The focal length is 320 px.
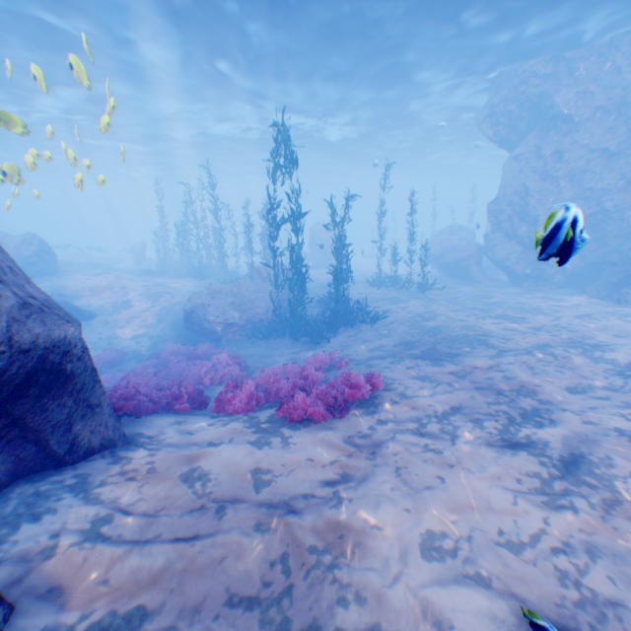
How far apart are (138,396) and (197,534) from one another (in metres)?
3.13

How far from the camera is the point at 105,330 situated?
15836 millimetres

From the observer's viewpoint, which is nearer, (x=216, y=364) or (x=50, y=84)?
(x=216, y=364)

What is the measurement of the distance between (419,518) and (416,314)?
1089cm

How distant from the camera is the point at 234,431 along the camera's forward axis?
5461 mm

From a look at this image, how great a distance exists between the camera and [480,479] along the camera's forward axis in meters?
4.17

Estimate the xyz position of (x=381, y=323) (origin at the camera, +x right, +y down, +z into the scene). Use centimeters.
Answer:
(277, 35, 1331)

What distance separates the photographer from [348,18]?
47.0ft

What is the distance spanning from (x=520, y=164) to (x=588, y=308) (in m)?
9.88

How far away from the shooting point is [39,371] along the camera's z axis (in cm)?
366

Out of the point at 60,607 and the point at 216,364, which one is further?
the point at 216,364

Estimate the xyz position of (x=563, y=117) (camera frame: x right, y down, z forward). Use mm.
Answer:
(13287, -10593, 16906)

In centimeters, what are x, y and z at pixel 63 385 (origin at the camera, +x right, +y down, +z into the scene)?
(-318, 88, 398)

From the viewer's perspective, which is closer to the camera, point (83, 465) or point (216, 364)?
point (83, 465)

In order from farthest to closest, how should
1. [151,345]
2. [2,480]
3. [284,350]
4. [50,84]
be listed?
[50,84] > [151,345] > [284,350] > [2,480]

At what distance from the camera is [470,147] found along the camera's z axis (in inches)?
1421

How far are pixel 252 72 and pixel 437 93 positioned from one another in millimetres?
12708

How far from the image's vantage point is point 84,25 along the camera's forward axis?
14562 millimetres

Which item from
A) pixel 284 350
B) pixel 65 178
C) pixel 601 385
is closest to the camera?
pixel 601 385

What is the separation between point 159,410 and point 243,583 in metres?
4.71

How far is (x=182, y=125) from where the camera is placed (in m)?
27.8

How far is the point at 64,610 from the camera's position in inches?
102

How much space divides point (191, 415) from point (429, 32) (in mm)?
19936
